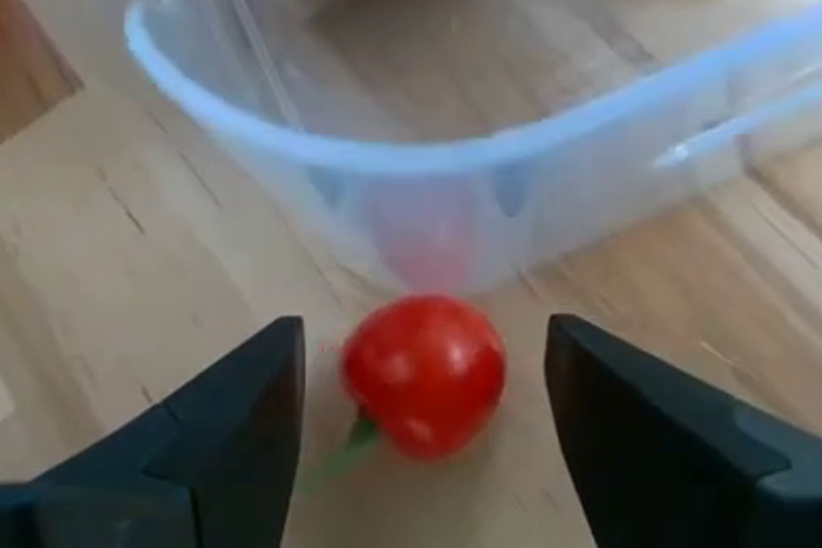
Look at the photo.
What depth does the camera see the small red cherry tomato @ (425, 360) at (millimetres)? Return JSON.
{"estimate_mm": 101}
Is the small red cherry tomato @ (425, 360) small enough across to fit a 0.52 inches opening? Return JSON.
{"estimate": false}
